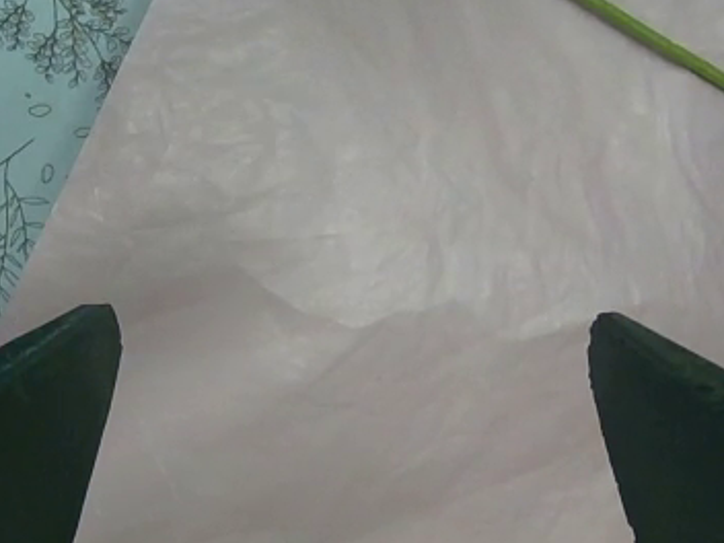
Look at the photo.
**Question:** Camera-to-surface at [358, 412] range?
[A] 88 millimeters [B] 290 millimeters [C] 160 millimeters
**Answer:** B

**Question:** distance camera the surface at [68, 126]
[A] 132 millimeters [B] 263 millimeters [C] 66 millimeters
**Answer:** B

**Question:** the depth at the surface at [616, 229]?
[A] 305 millimeters [B] 162 millimeters
**Answer:** A

**Question:** In three-dimensional space, how far apart are the surface at [616, 229] and the surface at [11, 44]?
[A] 478 millimeters [B] 223 millimeters
**Answer:** B

**Question:** Does the surface at [9, 200] fall at a range of less than 500 millimeters from the camera?
[A] Yes [B] No
**Answer:** A

